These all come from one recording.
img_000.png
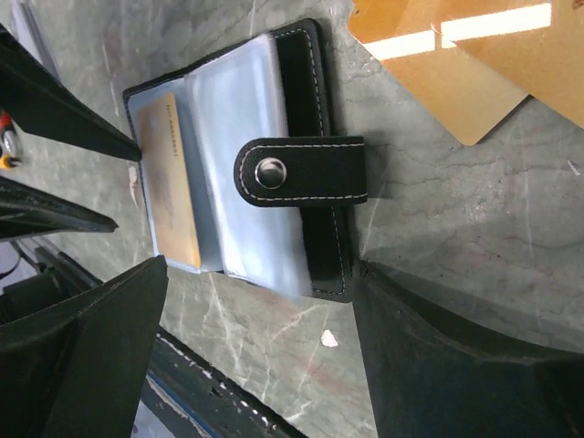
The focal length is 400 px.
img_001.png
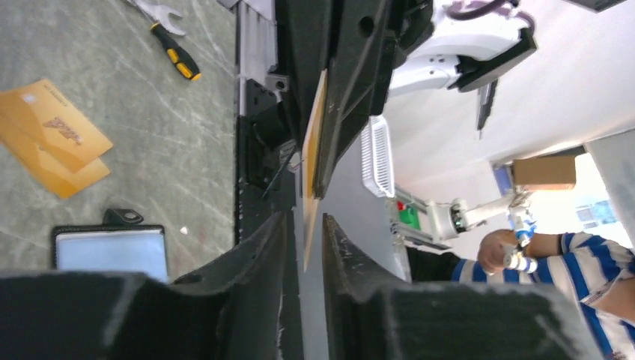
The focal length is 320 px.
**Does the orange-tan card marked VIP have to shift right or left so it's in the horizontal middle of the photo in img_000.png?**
right

